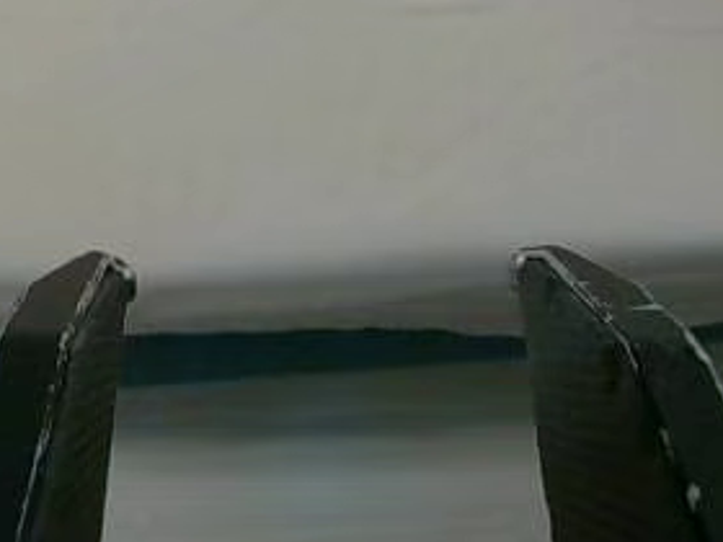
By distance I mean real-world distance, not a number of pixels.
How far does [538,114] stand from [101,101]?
13.9 cm

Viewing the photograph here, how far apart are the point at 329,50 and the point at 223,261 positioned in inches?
2.98

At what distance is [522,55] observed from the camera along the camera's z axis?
1.118ft

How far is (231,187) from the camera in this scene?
1.065 ft

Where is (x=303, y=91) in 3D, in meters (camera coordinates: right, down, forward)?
(-0.019, -0.057, 0.330)

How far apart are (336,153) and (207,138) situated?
1.61 inches

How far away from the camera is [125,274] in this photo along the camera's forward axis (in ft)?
0.352

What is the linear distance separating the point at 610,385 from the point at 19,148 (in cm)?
26.6

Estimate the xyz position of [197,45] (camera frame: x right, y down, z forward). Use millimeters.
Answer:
(-52, -72, 328)

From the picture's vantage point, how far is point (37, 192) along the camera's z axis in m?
0.318

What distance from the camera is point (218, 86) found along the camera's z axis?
0.327 m

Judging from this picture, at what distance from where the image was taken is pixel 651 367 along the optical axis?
8.5cm

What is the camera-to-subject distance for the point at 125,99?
323mm

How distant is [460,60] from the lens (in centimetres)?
33.8

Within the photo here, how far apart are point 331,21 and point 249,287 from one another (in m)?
0.089

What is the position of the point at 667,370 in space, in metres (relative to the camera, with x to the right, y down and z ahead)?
(0.023, 0.008, 0.085)

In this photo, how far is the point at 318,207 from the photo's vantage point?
0.328m
